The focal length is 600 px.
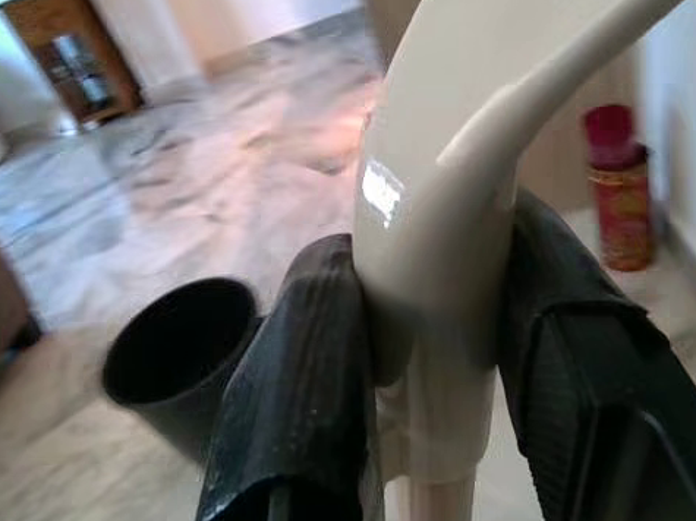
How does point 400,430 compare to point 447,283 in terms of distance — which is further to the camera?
point 400,430

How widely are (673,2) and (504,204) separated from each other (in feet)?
0.085

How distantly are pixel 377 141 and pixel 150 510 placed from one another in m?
1.150

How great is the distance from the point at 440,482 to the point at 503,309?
41mm

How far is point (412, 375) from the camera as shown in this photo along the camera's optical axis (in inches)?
3.20

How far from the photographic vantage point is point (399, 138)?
6.6cm

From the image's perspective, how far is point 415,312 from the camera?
0.073 meters

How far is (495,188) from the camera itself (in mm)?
63

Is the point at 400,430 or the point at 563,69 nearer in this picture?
the point at 563,69

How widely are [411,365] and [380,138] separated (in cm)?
3.1

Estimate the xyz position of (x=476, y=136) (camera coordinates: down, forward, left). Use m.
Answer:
(-0.013, 0.059, -0.013)

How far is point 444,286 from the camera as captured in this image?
7.0cm

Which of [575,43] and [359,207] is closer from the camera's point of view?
[575,43]

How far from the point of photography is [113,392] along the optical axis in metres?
0.901

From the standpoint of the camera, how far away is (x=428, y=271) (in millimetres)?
68

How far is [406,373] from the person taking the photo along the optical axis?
0.081 m

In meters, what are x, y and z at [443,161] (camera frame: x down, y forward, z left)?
(-0.010, 0.062, -0.010)

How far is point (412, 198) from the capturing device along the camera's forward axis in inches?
2.54

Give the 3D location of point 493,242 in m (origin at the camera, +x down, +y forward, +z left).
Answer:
(-0.002, 0.068, -0.017)
